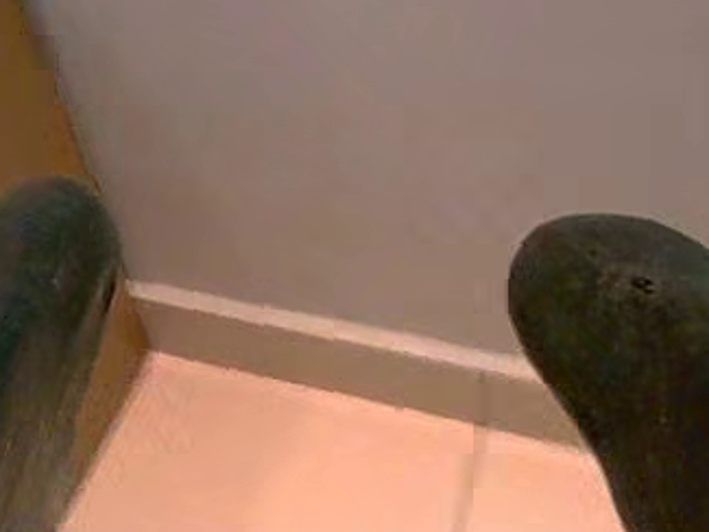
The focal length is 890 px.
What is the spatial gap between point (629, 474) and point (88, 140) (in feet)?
2.577

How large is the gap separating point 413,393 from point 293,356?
123mm

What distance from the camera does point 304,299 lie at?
885 millimetres

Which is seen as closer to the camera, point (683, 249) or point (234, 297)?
point (683, 249)

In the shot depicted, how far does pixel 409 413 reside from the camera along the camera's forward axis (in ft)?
2.889

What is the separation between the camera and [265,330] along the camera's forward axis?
87.8 cm

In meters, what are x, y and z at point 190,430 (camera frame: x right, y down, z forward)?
(-0.166, 0.164, 0.888)

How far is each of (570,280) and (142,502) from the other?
81.7cm

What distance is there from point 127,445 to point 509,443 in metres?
0.370

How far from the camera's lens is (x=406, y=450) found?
0.855 metres

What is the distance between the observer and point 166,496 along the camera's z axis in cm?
84.6

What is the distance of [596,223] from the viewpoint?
0.311 ft

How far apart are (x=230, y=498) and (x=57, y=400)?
0.795 meters

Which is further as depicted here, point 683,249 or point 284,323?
point 284,323

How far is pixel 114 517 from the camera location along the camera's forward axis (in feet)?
2.745

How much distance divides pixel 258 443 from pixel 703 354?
82.6 centimetres

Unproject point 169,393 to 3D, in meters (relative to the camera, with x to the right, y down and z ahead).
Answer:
(-0.195, 0.132, 0.918)

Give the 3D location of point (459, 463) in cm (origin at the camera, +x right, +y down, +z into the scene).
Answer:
(9.3, 17.9, 84.2)

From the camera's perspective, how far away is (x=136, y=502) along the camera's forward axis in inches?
33.30

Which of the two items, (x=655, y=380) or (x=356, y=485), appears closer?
(x=655, y=380)

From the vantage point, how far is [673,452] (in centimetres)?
7.8
